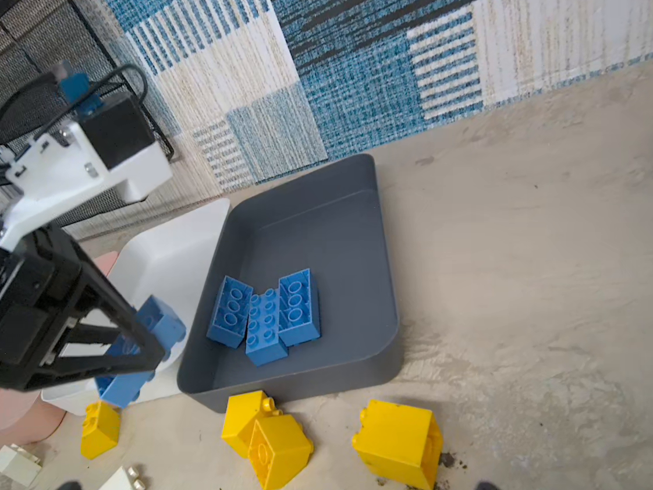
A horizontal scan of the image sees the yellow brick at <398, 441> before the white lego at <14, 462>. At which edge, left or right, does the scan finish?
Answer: left
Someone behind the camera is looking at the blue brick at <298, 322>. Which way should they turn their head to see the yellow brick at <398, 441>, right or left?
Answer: right
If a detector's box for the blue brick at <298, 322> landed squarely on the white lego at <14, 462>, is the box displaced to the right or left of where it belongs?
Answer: left
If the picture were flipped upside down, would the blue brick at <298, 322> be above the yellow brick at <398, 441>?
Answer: no
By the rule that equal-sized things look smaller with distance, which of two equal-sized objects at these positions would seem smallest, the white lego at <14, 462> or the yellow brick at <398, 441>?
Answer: the white lego
